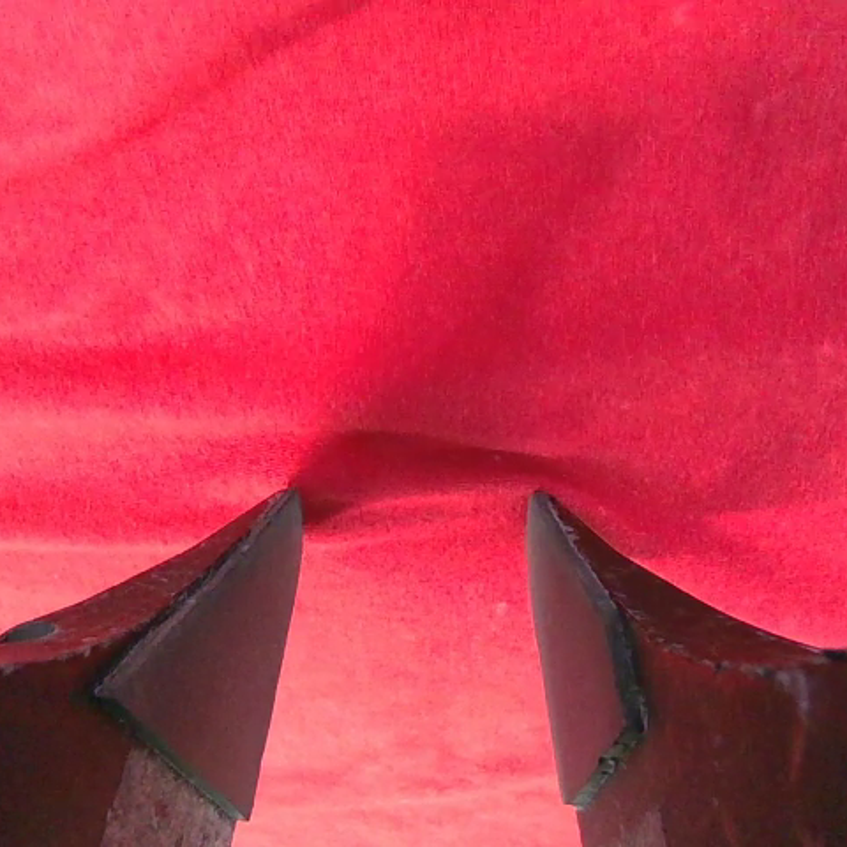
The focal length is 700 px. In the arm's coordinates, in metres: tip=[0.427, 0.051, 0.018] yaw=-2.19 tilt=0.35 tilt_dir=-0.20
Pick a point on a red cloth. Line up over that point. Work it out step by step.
Red cloth: pixel (424, 263)
Where the gripper would land: (411, 505)
Offset right in the picture ≈ 0.006 m
Offset up in the picture ≈ 0.056 m
Picture right, in the arm's axes = (cos(yaw), sin(yaw)) = (cos(-2.19), sin(-2.19)) = (-0.580, -0.814)
Picture up, in the arm's axes = (-sin(yaw), cos(yaw)) = (0.814, -0.580)
Move = offset right · picture right + offset up · picture up = 0.006 · (-0.580, -0.814) + 0.056 · (0.814, -0.580) = (0.042, -0.037) m
New position = tip + move = (0.427, 0.051) + (0.042, -0.037) = (0.469, 0.014) m
Length of the move = √(0.042² + (-0.037)²) = 0.056 m
Lined up before moving (within 0.02 m)? 0.056 ≥ 0.02, so no
